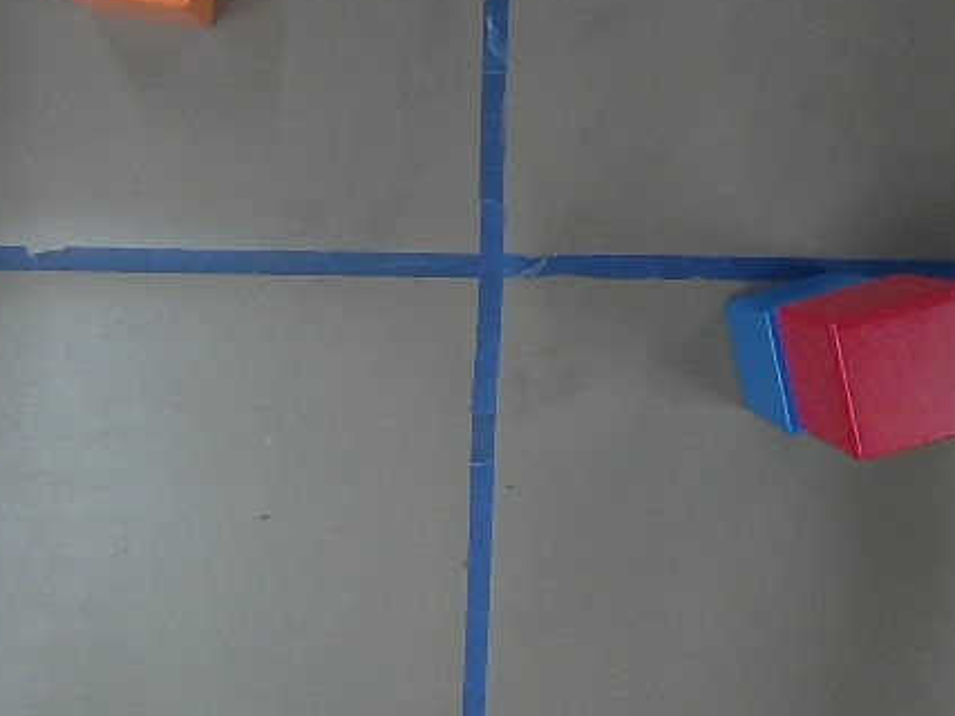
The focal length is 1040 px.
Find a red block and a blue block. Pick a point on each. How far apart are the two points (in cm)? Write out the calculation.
Red block: pixel (884, 356), depth ≈ 34.4 cm
Blue block: pixel (750, 316), depth ≈ 40.6 cm
Difference across the image ≈ 3.0 cm
Depth difference = 40.6 - 34.4 = 6.2 cm
Total distance = sqrt(difference across the image^2 + depth difference^2) = sqrt(3.0^2 + 6.2^2) = 6.9 cm
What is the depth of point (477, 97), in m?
0.42
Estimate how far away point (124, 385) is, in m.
0.44
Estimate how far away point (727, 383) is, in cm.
44.3
